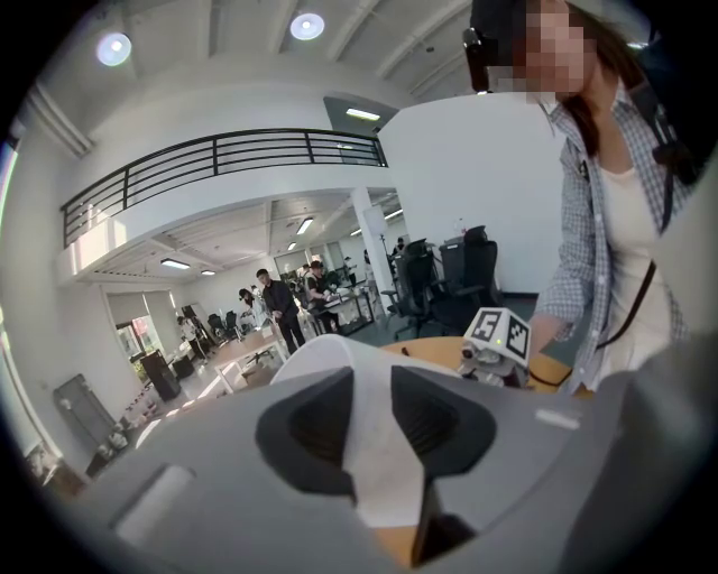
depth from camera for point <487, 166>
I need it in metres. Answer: ~1.60 metres
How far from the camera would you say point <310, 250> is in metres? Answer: ~5.18 metres
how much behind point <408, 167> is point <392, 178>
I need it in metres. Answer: ~0.40 metres
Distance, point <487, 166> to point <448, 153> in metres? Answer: ~0.62 metres
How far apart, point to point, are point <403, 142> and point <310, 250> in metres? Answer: ~3.95 metres
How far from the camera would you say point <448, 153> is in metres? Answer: ~1.92 metres
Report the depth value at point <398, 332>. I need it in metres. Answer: ~2.10 metres
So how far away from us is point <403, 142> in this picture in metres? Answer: ~2.39 metres
